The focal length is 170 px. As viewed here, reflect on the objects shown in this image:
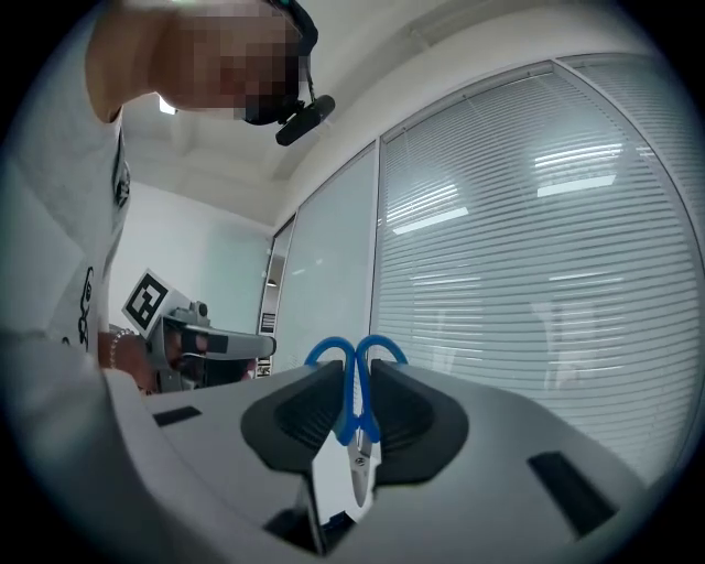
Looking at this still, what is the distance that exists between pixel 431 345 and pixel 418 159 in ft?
2.436

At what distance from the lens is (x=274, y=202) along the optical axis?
2316 mm

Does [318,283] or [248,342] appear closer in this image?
[248,342]

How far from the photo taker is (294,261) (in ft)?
4.418

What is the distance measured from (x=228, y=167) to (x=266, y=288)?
6.282 feet

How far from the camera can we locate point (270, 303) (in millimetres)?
2096

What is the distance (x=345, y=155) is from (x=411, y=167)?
712 millimetres

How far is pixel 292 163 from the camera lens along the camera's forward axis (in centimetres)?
218.7

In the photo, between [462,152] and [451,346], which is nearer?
[451,346]

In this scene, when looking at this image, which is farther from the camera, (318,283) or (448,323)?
(318,283)

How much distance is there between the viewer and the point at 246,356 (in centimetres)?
15.6

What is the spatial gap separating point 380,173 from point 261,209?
2.117m

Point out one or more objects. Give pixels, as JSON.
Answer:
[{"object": "scissors", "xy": [356, 413]}]

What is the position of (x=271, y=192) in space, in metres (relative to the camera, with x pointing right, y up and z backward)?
(-1.300, 1.384, -2.291)

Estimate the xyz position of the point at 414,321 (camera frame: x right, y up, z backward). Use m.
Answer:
(0.192, -0.130, -0.503)

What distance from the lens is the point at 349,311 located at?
0.730 metres

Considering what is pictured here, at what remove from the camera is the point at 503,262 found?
0.339m

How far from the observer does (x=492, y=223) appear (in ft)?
1.216
